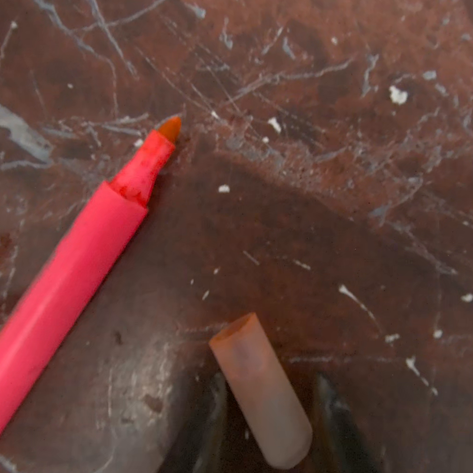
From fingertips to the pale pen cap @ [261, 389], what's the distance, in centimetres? About 0.3 centimeters straight-line.
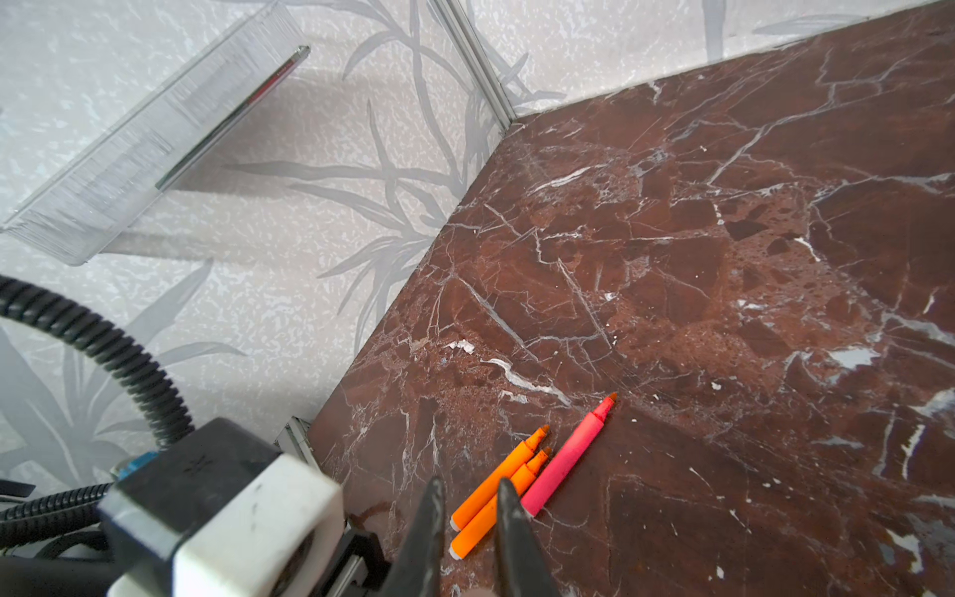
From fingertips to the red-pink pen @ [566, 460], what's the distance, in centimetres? About 21.8 centimeters straight-line.
